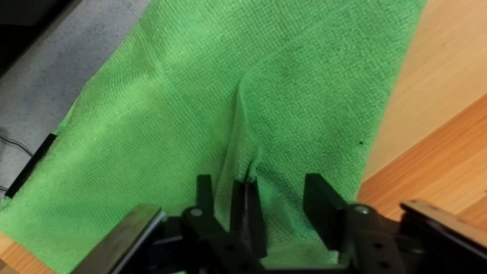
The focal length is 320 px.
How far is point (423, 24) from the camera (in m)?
0.18
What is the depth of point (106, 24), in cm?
71.6
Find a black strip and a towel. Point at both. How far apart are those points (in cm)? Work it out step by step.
Black strip: at (24, 174), depth ≈ 22.9 cm
Towel: at (238, 91), depth ≈ 18.5 cm
Gap across the image ≈ 15.5 cm
Depth gap = 22.9 - 18.5 = 4.4 cm
Distance = √(gap across the image² + depth gap²) = √(15.5² + 4.4²) = 16.1 cm
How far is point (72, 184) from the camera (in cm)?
21.9
